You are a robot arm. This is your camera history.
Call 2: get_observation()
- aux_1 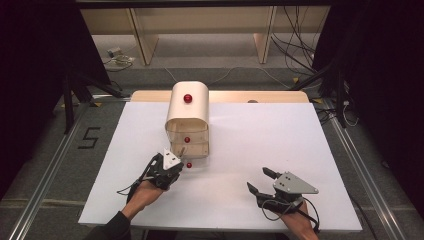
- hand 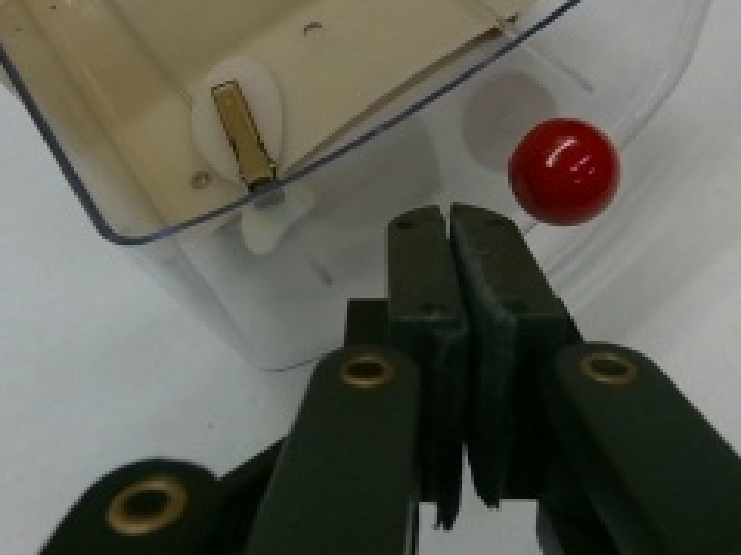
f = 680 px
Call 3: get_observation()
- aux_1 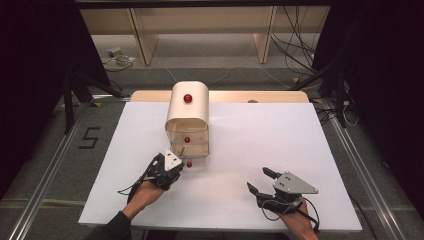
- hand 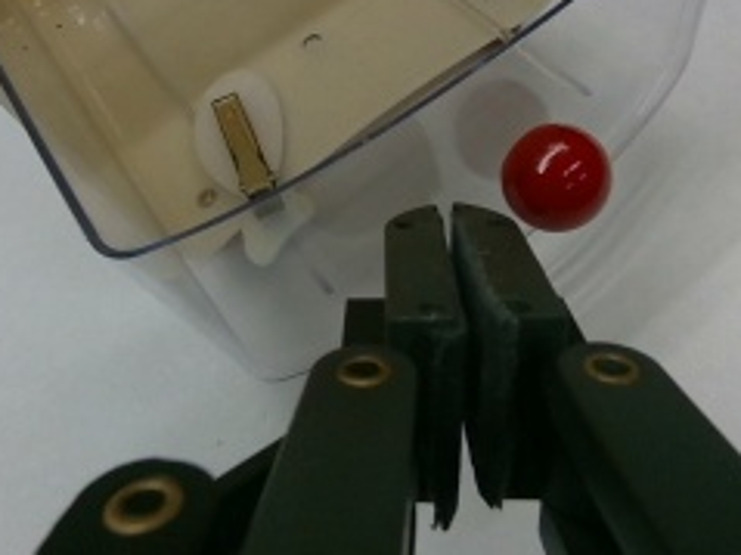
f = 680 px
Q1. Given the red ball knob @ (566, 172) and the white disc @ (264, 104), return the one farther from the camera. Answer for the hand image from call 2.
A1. white disc

